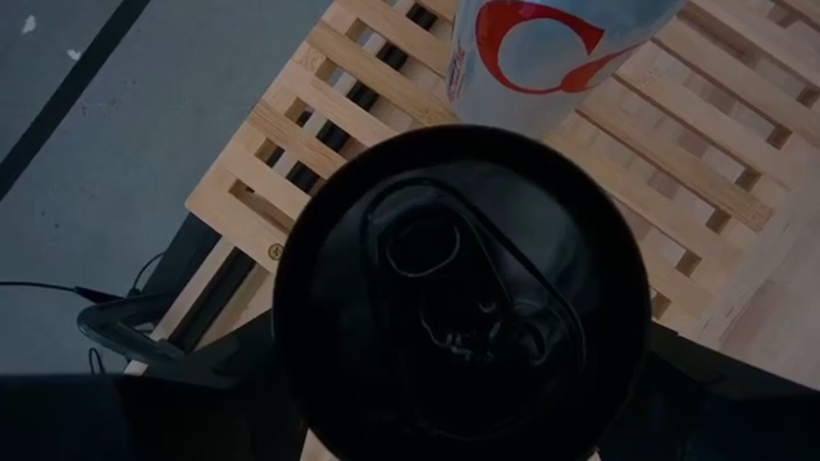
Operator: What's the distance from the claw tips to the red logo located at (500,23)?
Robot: 80 millimeters
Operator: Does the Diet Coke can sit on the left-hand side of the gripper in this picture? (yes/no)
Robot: No
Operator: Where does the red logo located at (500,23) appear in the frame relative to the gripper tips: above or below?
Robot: Above
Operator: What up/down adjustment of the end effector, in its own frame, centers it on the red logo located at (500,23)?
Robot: Up by 71 millimeters
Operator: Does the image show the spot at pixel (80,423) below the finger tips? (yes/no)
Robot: Yes
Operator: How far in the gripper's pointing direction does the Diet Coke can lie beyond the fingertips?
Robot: 32 millimeters
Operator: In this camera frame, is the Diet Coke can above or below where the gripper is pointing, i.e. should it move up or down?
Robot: Up
